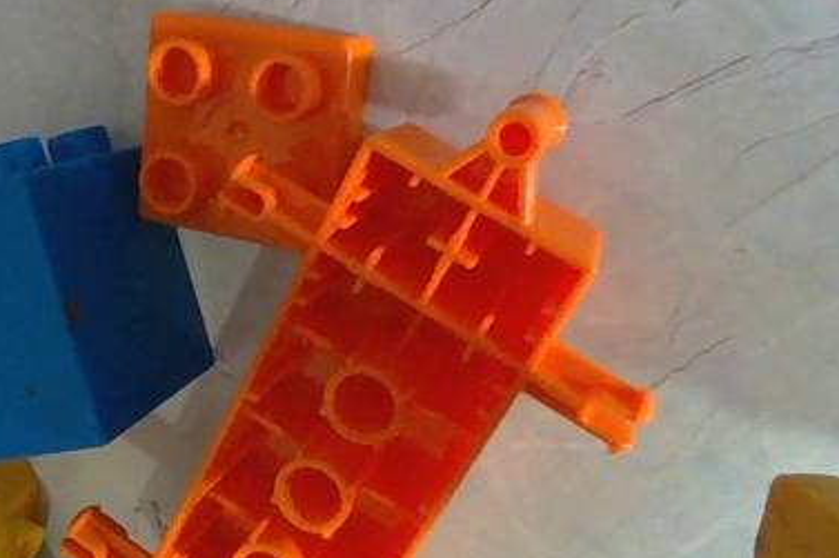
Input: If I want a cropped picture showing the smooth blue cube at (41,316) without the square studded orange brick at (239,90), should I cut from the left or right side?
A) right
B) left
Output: A) right
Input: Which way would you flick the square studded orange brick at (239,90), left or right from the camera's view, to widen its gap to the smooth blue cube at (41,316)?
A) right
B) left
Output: A) right
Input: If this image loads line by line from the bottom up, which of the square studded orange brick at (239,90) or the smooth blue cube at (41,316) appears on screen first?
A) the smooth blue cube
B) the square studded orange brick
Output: A) the smooth blue cube
